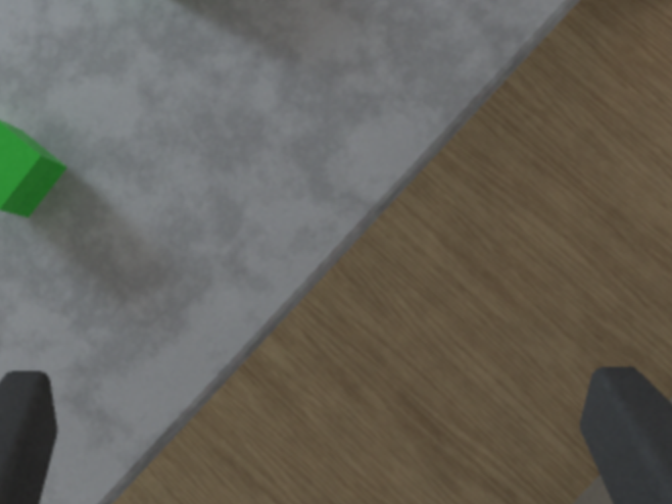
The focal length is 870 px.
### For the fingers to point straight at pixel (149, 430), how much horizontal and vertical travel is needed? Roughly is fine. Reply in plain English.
To line the gripper up with pixel (149, 430), it should move 58 millimeters to the left and 186 millimeters down.

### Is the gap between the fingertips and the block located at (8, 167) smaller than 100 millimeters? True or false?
false

